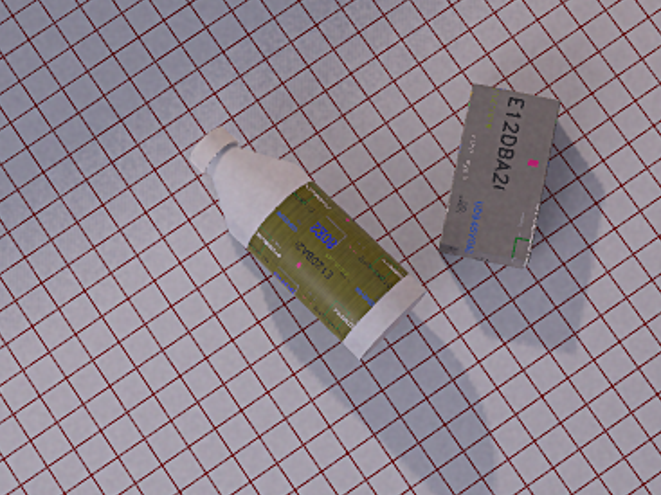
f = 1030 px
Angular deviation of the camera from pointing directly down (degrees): 9
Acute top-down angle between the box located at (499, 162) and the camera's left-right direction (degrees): 78
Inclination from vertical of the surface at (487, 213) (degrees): 90
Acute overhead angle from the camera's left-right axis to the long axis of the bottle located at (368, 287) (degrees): 45
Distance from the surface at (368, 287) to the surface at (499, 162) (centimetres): 11.9
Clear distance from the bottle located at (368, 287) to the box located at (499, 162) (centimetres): 2.6
